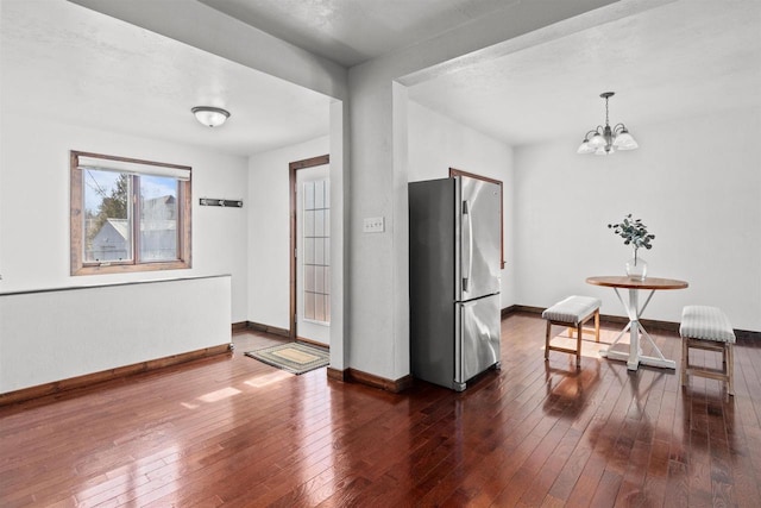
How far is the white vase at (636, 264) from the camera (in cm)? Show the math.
Edges: (636, 248), (636, 281)
Real size ≈ 32.2 cm
Size in pixels = 281 − 248 = 33 px
Focal length ≈ 400 px
Distance = focal length × real size ÷ size in pixels = 400 × 32.2 ÷ 33 = 390.3 cm
